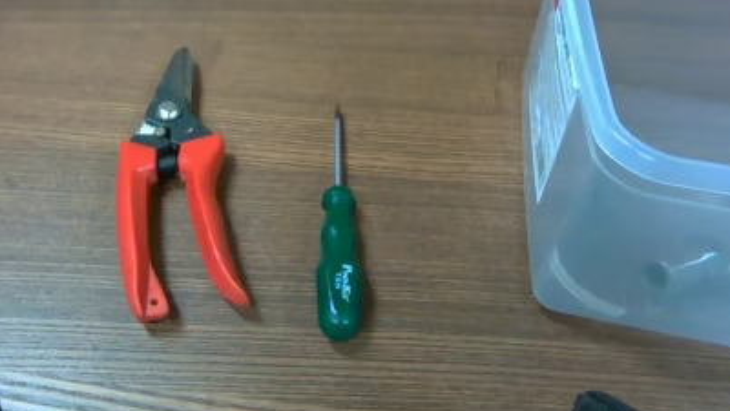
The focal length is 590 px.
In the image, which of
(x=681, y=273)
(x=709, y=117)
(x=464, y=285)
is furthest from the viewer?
(x=709, y=117)

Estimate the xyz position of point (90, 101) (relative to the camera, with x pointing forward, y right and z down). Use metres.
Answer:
(0.312, -0.152, -0.058)

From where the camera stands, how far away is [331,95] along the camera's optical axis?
12.98 inches

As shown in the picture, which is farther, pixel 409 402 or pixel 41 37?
pixel 41 37

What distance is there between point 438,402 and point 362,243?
0.08 meters

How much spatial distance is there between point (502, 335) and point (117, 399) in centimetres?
15.1

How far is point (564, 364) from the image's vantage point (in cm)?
23.9

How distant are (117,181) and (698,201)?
0.770 feet

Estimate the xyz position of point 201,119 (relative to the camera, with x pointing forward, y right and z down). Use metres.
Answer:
(0.309, -0.088, -0.046)

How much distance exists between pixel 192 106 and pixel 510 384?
20.9 cm

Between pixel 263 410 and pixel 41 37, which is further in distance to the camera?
pixel 41 37

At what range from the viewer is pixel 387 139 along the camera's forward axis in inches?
12.26

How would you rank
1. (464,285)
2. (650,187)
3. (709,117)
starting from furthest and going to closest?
(709,117)
(464,285)
(650,187)

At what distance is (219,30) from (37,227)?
0.17 metres

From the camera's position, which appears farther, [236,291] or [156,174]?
[156,174]

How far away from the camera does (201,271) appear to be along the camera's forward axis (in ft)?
0.82

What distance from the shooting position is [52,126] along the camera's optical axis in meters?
0.30

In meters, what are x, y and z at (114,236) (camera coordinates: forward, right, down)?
(0.255, -0.113, 0.014)

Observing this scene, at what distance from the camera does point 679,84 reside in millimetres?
350

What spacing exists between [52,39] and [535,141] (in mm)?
288

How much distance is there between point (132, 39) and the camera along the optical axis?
13.79 inches

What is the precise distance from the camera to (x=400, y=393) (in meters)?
0.22

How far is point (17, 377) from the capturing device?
8.26 inches
